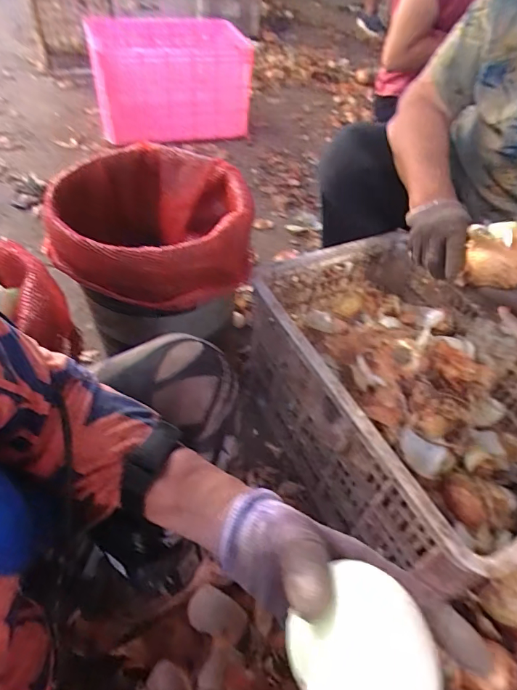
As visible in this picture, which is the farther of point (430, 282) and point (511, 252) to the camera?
point (430, 282)

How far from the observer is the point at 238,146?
1581 mm

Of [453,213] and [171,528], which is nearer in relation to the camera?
[171,528]

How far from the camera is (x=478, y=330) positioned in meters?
0.79

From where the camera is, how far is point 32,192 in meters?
1.31

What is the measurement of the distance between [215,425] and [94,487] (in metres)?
0.12

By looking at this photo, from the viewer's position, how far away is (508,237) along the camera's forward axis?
53.1 cm

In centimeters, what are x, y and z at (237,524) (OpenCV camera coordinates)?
(-1.4, 12.4, 30.3)

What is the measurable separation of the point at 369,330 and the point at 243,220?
11.85 inches

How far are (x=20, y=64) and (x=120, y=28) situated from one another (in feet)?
2.67

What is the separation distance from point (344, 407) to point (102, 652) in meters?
0.47

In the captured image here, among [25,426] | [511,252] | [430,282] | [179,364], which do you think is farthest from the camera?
[430,282]

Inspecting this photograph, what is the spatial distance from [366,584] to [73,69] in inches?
91.85

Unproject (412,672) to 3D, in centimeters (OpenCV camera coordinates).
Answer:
(7.8, 16.7, 22.4)

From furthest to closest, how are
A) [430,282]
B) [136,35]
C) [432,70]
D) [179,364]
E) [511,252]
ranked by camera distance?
[136,35]
[430,282]
[432,70]
[511,252]
[179,364]

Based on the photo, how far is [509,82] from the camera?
0.65 m

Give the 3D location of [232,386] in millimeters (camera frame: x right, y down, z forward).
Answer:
(-25, 41, 427)

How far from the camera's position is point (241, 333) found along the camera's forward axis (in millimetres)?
1022

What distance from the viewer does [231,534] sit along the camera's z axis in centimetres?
30.3

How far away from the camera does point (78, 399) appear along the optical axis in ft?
1.13

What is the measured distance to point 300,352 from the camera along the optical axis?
2.121 ft

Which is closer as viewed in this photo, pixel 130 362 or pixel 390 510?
pixel 130 362

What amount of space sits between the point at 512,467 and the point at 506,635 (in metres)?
0.27
